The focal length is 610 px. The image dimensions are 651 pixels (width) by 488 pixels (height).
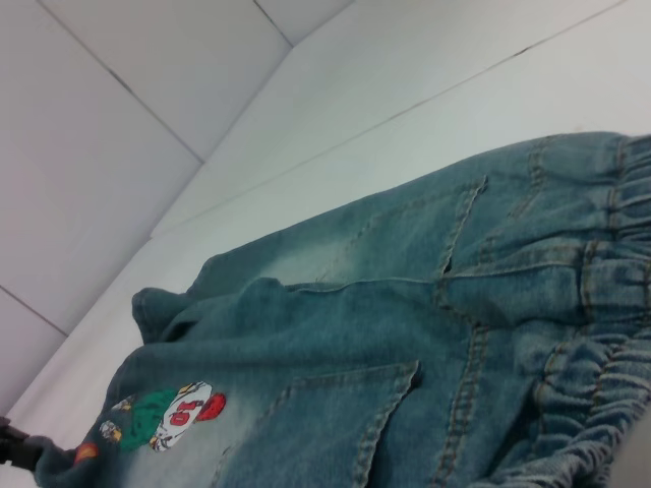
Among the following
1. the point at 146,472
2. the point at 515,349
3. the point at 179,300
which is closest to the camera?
the point at 515,349

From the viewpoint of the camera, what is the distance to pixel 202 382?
0.482 meters

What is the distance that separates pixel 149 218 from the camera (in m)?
1.063

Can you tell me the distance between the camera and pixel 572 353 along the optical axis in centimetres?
24.8

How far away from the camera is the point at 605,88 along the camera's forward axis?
0.393 metres

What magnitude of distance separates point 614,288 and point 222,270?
44.4 centimetres

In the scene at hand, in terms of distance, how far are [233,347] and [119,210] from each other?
2.169 feet

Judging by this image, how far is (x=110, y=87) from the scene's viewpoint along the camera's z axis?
1047 millimetres

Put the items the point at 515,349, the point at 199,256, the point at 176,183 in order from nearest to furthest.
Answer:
the point at 515,349
the point at 199,256
the point at 176,183

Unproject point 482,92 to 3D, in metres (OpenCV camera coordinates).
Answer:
(0.127, -0.129, 0.518)

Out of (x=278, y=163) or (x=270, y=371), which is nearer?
(x=270, y=371)

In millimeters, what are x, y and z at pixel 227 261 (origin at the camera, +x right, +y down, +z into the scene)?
(-108, 16, 639)

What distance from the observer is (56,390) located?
2.514 ft

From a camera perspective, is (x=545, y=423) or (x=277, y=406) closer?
(x=545, y=423)

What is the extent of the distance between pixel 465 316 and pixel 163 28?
3.292 feet

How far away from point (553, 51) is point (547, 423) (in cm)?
34.0

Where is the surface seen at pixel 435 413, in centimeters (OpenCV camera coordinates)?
(4.7, 7.6, 27.9)

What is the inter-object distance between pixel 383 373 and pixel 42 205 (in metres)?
0.789

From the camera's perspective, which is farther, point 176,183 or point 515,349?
point 176,183

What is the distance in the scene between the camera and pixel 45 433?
2.236 feet

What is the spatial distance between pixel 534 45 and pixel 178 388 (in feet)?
1.339

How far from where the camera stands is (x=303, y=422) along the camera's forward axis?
34.7 centimetres

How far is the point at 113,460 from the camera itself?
502mm
